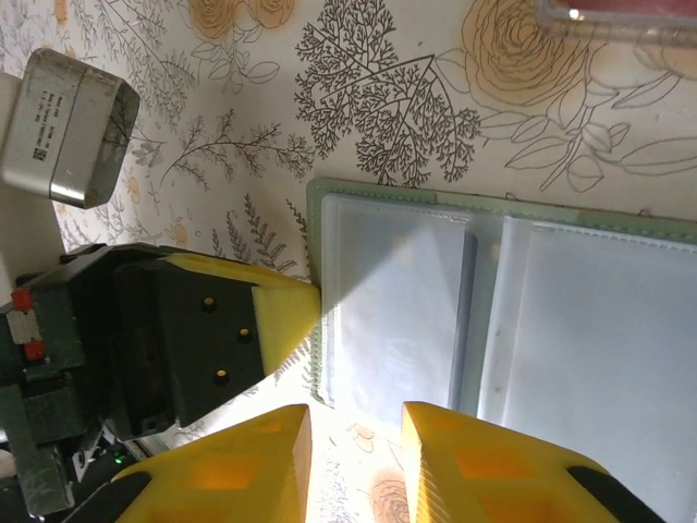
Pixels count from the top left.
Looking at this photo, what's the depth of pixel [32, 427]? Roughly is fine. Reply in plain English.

The estimated depth of pixel [32, 427] from the camera is 0.11 meters.

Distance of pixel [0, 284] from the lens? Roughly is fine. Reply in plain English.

Pixel [0, 284] appears at a camera distance of 0.13 meters.

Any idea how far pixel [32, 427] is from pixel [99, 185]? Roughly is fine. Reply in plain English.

The direct distance between pixel [32, 427] and pixel [99, 185] works out to 0.08 meters.

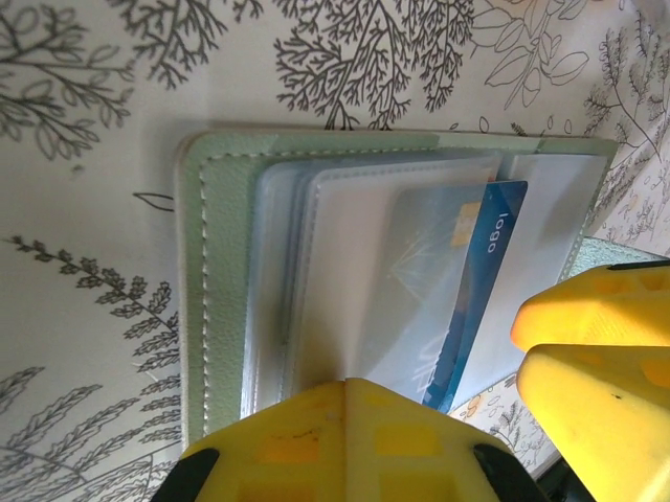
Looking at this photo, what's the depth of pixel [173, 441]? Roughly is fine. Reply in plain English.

The estimated depth of pixel [173, 441] from the camera is 0.08 meters.

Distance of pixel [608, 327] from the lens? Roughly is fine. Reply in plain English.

Pixel [608, 327] appears at a camera distance of 0.12 meters.

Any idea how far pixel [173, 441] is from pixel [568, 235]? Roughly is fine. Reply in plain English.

The direct distance between pixel [173, 441] and pixel [568, 235] works out to 0.15 meters.

